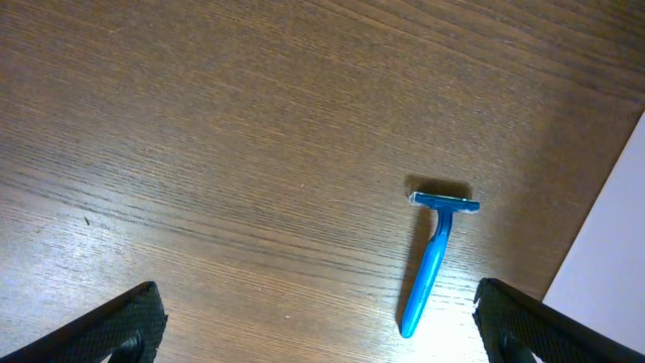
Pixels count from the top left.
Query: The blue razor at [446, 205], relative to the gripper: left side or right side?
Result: Pretty sure it's right.
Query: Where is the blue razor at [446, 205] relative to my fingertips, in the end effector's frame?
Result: The gripper should go 7.8 cm to the right, 3.1 cm down and 10.7 cm forward.
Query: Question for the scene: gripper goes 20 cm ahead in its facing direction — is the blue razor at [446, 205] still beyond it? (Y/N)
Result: N
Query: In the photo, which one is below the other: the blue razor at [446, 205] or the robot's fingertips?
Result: In the photo, the robot's fingertips are below the blue razor at [446, 205].
